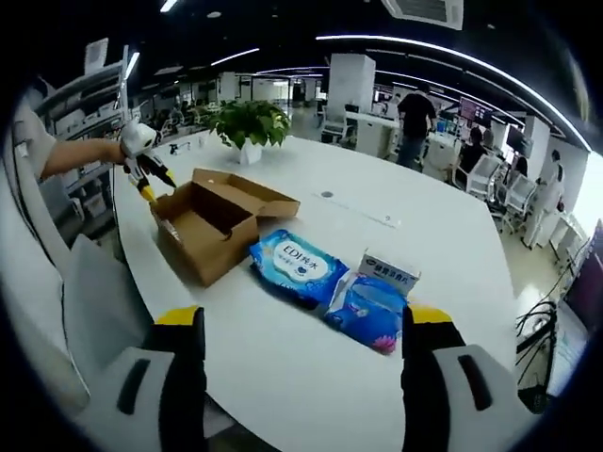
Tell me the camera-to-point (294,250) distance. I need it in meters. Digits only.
0.384
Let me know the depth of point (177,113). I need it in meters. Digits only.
4.556
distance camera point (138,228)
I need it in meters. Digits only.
0.464
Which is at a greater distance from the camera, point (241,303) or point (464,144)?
point (464,144)
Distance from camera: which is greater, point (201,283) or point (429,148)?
point (429,148)
